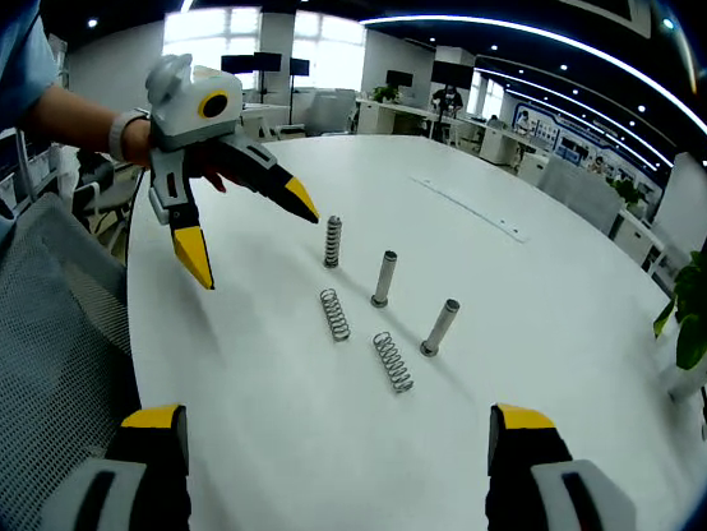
**Question:** Say how much deeper the point at (347, 100) sits than the point at (564, 243).
Options: 103.2 inches | 146.1 inches | 72.9 inches | 51.5 inches
**Answer:** 72.9 inches

**Question:** Range to the point at (448, 342)?
Options: 9.3 inches | 24.1 inches | 38.7 inches | 15.0 inches
**Answer:** 9.3 inches

**Question:** The point at (346, 184) is how far from the point at (448, 342)?
Options: 7.5 inches | 14.9 inches
**Answer:** 14.9 inches

**Question:** Given 6 inches, is the point at (276, 331) nearer the camera than that?
Options: Yes | No
**Answer:** No

**Question:** ok so the point at (414, 129) and the point at (425, 112), which one is further away from the camera in this shot
Options: the point at (414, 129) | the point at (425, 112)
**Answer:** the point at (414, 129)

